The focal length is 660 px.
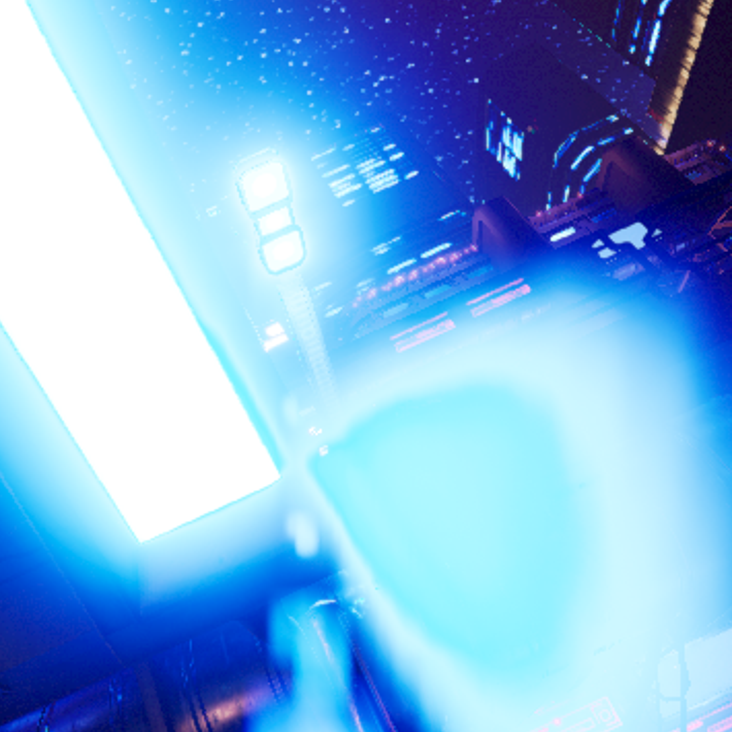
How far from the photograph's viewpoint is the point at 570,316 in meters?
64.3

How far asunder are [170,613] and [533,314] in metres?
66.2

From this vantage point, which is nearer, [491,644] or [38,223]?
[38,223]

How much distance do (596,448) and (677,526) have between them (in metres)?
1.60

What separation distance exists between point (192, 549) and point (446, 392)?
65.6 meters

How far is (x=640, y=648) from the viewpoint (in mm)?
19368

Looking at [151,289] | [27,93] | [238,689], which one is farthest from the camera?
[238,689]

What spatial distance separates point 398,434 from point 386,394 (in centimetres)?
6306

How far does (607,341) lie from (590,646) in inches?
111

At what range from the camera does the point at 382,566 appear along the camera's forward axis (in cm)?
118

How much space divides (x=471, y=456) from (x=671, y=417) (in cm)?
225

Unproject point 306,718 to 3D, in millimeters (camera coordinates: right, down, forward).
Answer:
(-502, 2978, 5161)

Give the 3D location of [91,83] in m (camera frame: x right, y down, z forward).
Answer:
(-0.25, -0.25, 0.63)

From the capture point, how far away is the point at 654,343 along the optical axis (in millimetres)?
6515

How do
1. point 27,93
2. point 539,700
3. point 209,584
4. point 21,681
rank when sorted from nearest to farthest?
point 27,93
point 209,584
point 21,681
point 539,700

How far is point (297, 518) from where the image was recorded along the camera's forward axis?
0.97 metres

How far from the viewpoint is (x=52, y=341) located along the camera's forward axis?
78 cm

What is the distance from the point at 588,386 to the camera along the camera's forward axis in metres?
6.31

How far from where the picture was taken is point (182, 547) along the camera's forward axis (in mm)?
983

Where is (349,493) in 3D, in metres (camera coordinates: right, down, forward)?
(-0.16, 1.18, 5.85)

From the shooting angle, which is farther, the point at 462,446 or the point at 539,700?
the point at 539,700

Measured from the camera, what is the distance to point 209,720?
5.10m

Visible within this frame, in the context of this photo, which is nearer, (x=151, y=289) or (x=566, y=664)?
(x=151, y=289)
